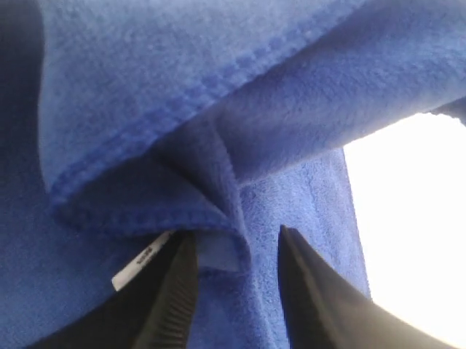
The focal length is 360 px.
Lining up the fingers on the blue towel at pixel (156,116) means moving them 1.7 centimeters left and 5.4 centimeters up.
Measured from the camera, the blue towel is 7.3 centimeters away.
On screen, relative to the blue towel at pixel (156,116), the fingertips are lower.
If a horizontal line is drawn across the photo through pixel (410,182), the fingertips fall below it.
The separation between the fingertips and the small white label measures 4.2 centimeters.
